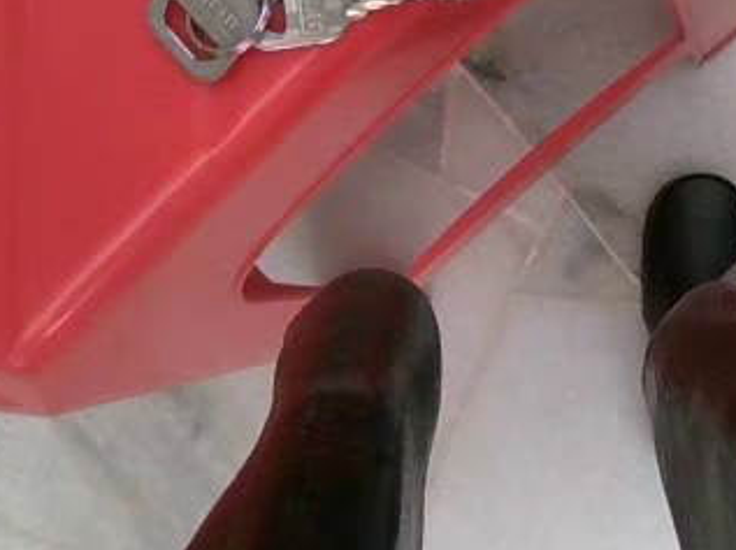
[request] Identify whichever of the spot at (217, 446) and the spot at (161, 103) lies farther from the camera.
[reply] spot at (217, 446)
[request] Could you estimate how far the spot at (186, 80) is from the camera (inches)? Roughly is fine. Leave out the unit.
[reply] 8
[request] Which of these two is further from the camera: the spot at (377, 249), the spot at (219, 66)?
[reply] spot at (377, 249)
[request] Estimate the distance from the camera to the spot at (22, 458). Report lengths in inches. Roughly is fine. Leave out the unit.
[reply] 30
